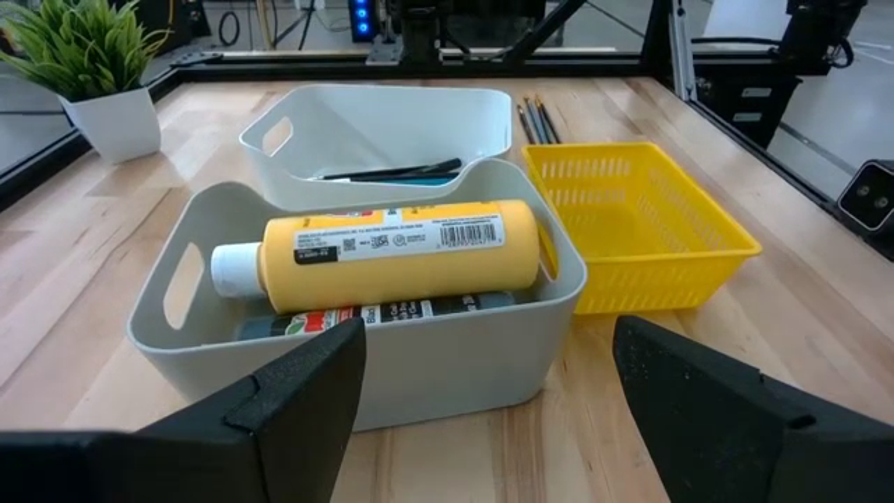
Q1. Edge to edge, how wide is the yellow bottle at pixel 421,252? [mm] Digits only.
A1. 46

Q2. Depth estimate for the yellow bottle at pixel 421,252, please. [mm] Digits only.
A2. 220

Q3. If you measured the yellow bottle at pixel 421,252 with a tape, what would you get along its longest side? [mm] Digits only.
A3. 163

